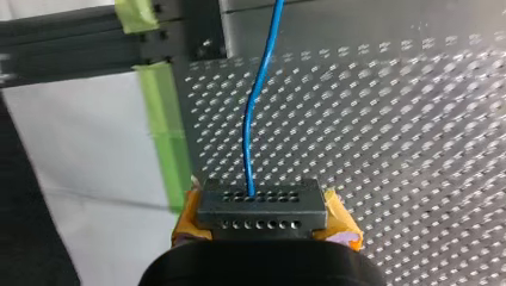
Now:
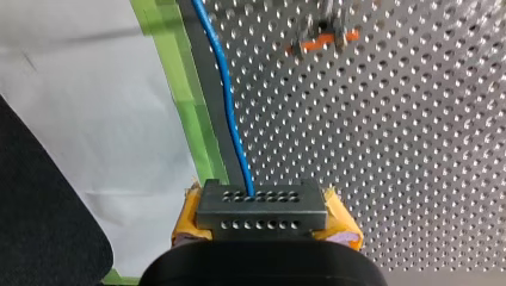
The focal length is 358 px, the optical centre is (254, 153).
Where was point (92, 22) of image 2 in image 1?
[134, 196]
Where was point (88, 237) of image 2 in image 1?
out of view
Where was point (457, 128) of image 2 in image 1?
out of view
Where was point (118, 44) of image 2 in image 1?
[149, 214]
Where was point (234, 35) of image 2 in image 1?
hidden
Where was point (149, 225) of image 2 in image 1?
out of view
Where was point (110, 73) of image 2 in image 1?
[138, 230]
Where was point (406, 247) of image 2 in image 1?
out of view
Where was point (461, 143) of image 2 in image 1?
out of view
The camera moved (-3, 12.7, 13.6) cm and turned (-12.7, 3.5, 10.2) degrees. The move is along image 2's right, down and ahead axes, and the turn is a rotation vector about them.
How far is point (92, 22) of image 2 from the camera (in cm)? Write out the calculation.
Same point in image 1: (134, 196)
Lens distortion: small
Corrected for the turn = (134, 196) rotated by (12.7, -3.5, -10.2) degrees = (113, 140)
Disparity in y = 140 - 22 = 118 px
Pixels from centre = 140 - 153 = -13 px
Depth = (focal length · move down - pixels from centre · move ahead) / disparity = (358 · 12.7 - (-13) · 13.6) / 118 = (4546.6 - (-176.8)) / 118 = 4723.4 / 118 = 40.0 cm
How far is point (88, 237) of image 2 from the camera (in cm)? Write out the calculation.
Same point in image 1: out of view, so can't triangulate
Depth ≈ 64.8 cm
